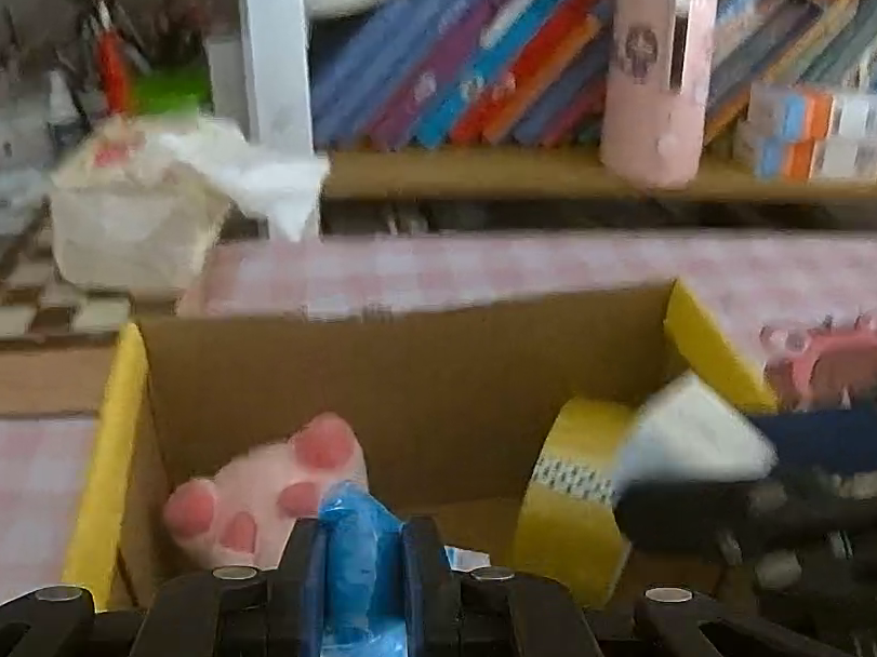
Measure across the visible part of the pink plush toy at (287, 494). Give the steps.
True size ≈ 8.2 cm
Endpoints: (180, 549), (364, 456)
Apparent size = √((364 - 180)² + (549 - 456)²) = 206 px
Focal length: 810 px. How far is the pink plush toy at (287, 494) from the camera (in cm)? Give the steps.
Distance from the camera = focal length × true size / apparent size = 810 × 8.2 / 206 = 32.2 cm
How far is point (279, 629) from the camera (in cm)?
9.7
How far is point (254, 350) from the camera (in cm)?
33.2
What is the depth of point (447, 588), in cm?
10.4
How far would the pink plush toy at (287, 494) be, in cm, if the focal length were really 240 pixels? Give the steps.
Distance from the camera = focal length × true size / apparent size = 240 × 8.2 / 206 = 9.6 cm
